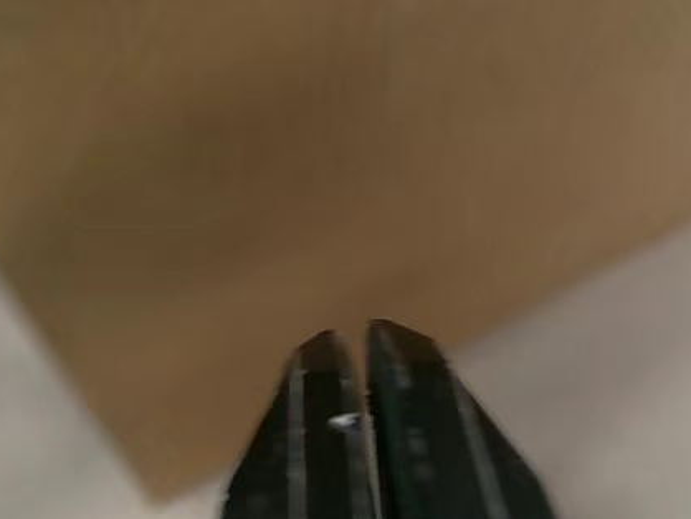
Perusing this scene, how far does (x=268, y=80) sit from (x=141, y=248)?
27mm

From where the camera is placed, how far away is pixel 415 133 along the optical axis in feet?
0.300

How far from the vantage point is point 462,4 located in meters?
0.083

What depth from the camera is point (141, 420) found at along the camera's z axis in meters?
0.099

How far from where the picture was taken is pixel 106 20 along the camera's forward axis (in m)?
0.064

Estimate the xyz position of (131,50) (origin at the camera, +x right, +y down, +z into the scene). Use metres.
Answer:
(-0.022, -0.022, 0.067)

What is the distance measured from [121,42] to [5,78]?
0.012 metres

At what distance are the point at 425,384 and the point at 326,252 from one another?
2.8 centimetres

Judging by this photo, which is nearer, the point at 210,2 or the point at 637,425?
the point at 210,2

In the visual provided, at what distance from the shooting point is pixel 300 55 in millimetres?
75

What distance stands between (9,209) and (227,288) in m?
0.031

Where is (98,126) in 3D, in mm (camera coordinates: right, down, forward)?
(-27, -15, 70)

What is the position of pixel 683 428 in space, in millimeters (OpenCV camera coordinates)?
(69, 35, 137)

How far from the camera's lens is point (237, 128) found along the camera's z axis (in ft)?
0.253

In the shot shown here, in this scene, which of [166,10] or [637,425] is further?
[637,425]

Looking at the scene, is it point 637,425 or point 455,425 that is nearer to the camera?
point 455,425

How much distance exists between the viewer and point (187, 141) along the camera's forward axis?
0.075 meters

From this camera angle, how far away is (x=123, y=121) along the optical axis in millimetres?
71

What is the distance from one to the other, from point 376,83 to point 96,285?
0.044 meters

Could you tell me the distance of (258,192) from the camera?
0.277 feet
